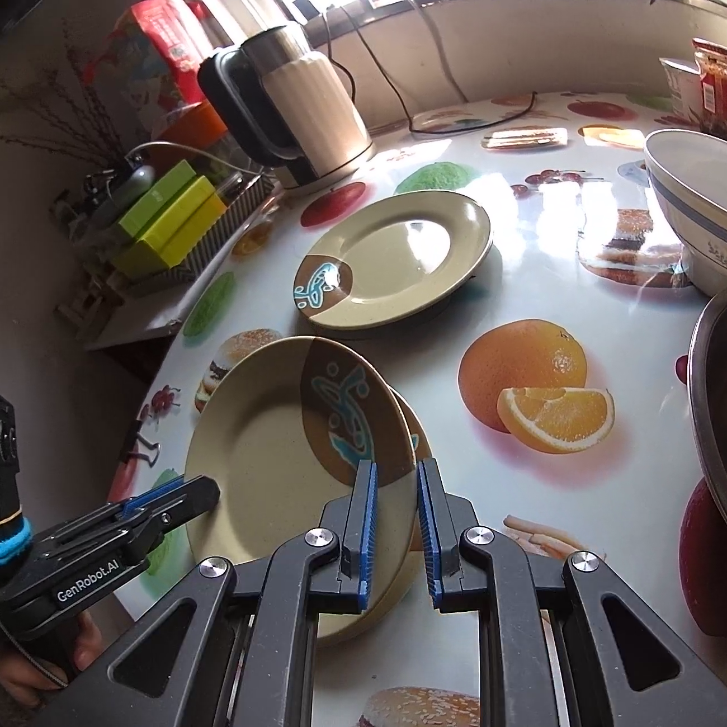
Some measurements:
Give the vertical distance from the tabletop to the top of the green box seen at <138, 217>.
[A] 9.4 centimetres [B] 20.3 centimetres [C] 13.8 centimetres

C

